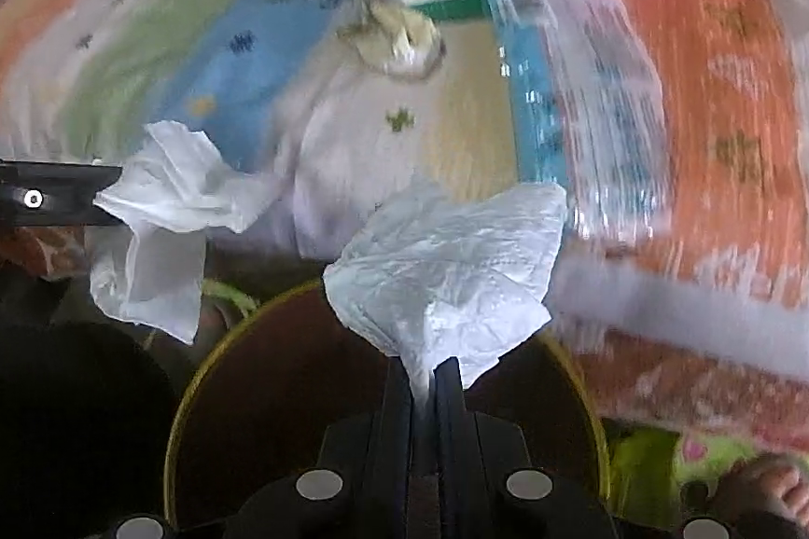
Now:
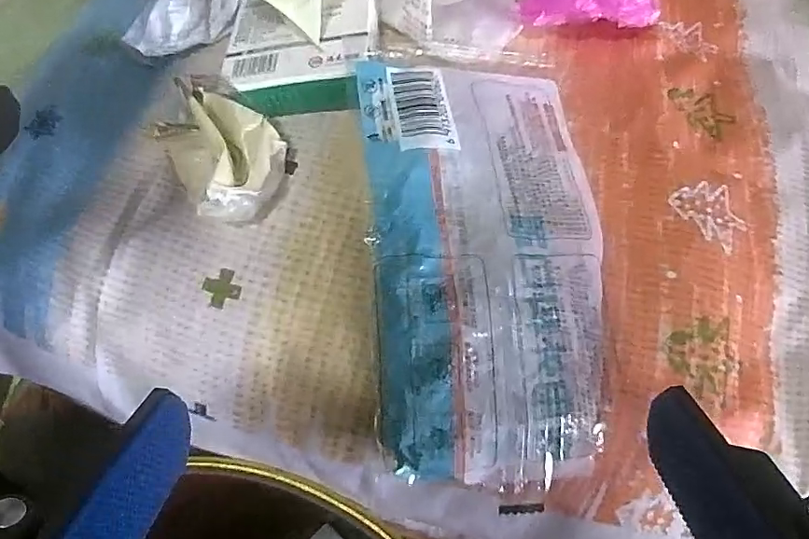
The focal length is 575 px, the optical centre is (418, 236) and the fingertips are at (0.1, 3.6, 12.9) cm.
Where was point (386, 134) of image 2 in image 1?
[508, 20]
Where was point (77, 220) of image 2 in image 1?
[279, 98]
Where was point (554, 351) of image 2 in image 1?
[633, 142]
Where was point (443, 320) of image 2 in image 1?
[557, 118]
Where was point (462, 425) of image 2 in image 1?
[575, 185]
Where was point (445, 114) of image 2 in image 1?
[547, 9]
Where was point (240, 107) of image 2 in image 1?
[407, 11]
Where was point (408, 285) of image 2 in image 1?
[532, 99]
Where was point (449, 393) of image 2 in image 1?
[564, 163]
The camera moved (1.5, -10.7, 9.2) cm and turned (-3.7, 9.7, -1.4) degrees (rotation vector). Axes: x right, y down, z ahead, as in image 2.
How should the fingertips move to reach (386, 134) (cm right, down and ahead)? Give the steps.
Match in image 1: (508, 20)
Lens distortion: too large to triangulate
Estimated depth ≈ 22.2 cm
Right of the camera = (x - centre x) * depth / focal length = (386 - 418) * 22.2 / 575 = -1.2 cm
Down from the camera = (y - centre y) * depth / focal length = (134 - 236) * 22.2 / 575 = -3.9 cm
From the fingertips = (right, down, depth) - fingertips = (-1.2, -3.9, 22.2) - (0.1, 3.6, 12.9) = (-1.3, -7.5, 9.3) cm
Between the fingers? no
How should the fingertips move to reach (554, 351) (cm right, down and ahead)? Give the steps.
Match in image 1: (633, 142)
Lens distortion: small
Without the rotation = (633, 142) rotated by (3.7, -9.7, 1.4) degrees = (532, 113)
Shift in y = 113 - 351 = -238 px
Pixels from centre = 113 - 236 = -123 px
Depth = (focal length * move down - pixels from centre * move ahead) / shift = (575 * (-10.7) - (-123) * 9.2) / (-238) = (-6152.5 - (-1131.6)) / (-238) = -5020.9 / (-238) = 21.1 cm
Right of the camera ≈ 5.2 cm
Down from the camera ≈ 4.4 cm
From the fingertips = (right, down, depth) - fingertips = (5.2, 4.4, 21.1) - (0.1, 3.6, 12.9) = (5.1, 0.8, 8.2) cm
Between the fingers? no
